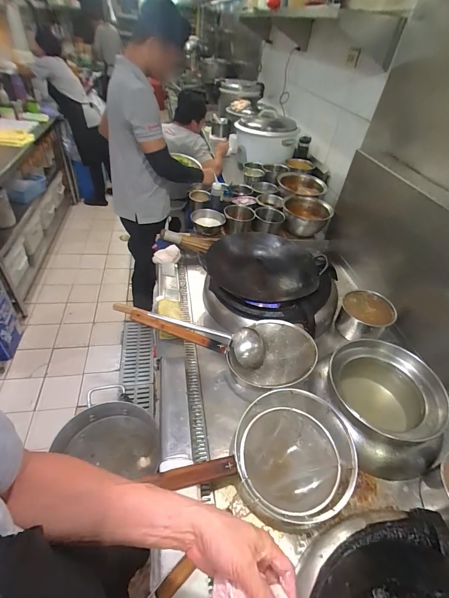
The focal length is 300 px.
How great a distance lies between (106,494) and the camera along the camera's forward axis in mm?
378

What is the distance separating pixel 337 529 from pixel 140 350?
1373 millimetres

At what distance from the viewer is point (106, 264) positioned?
2389 millimetres

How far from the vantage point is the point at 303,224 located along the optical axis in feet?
4.806

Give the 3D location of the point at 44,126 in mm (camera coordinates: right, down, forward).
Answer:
(-1338, -1278, 2205)

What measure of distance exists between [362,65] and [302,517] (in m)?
1.823

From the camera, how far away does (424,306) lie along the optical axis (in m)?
1.134

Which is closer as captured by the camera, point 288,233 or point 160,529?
point 160,529

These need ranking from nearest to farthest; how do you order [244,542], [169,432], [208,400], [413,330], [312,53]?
[244,542] → [169,432] → [208,400] → [413,330] → [312,53]

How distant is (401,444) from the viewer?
2.500 ft

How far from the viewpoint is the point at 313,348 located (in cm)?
92.7

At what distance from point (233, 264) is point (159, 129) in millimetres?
613

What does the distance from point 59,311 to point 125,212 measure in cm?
97.1

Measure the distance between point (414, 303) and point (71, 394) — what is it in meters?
1.692

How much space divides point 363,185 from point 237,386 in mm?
1110

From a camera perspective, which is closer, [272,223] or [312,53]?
[272,223]

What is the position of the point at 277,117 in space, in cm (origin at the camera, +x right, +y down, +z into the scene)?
(31.1, -107.4, 175.8)

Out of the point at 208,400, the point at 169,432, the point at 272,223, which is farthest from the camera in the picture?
the point at 272,223

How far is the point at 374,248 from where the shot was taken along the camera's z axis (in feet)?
5.054

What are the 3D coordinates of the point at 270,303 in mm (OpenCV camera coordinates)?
(163, 14, 1052)

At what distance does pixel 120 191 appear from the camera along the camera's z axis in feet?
4.674

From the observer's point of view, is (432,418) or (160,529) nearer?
(160,529)

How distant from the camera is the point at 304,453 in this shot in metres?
0.768
